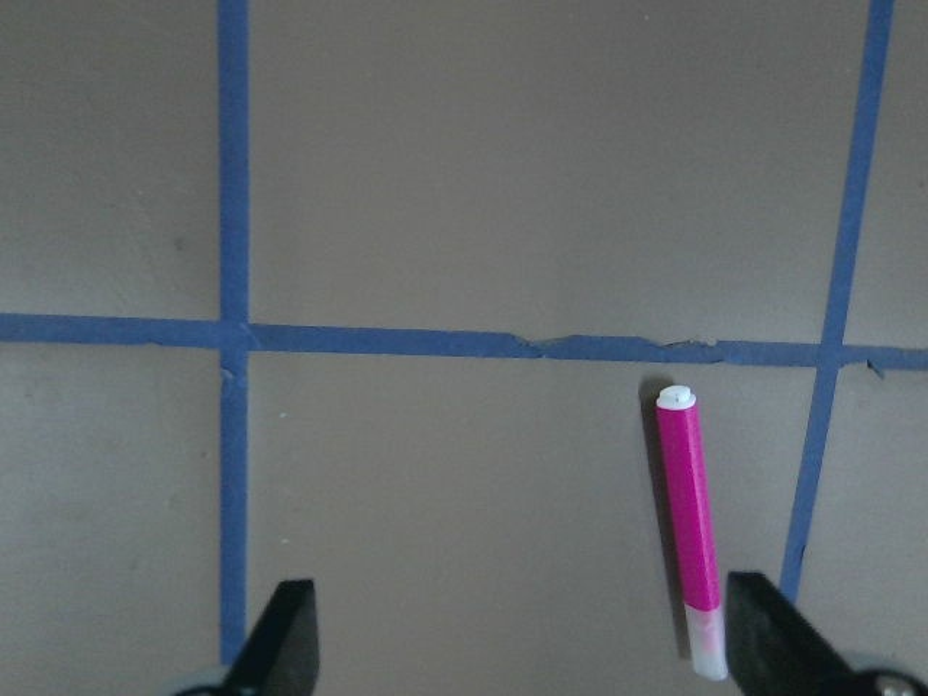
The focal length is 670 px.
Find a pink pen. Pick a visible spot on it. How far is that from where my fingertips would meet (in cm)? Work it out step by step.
Where the fingertips would meet: pixel (518, 595), depth ≈ 16.0 cm
Pink pen: pixel (677, 413), depth ≈ 26.1 cm
Ahead = object depth - fingertip depth = 26.1 - 16.0 = 10.1 cm
Right of the fingertips ≈ 6.9 cm
Down from the fingertips ≈ -3.3 cm
Distance = √(ahead² + right² + down²) = √(10.1² + 6.9² + (-3.3)²) = 12.7 cm
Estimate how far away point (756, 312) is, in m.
0.271
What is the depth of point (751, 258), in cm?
26.6
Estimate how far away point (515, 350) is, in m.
0.261
